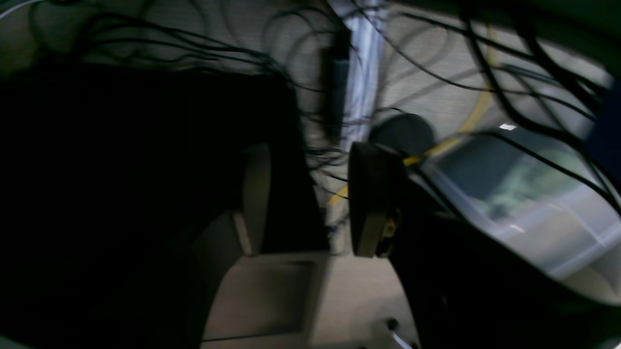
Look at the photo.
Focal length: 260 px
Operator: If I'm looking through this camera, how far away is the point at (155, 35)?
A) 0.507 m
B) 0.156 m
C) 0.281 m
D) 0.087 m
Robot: A)
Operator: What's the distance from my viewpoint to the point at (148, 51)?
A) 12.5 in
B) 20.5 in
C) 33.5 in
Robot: B)
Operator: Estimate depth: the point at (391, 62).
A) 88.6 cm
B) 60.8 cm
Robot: B)
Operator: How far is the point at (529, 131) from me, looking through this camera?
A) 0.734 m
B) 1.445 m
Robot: A)
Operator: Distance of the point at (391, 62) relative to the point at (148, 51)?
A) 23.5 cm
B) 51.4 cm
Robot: B)
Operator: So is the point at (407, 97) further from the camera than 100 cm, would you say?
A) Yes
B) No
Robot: B)
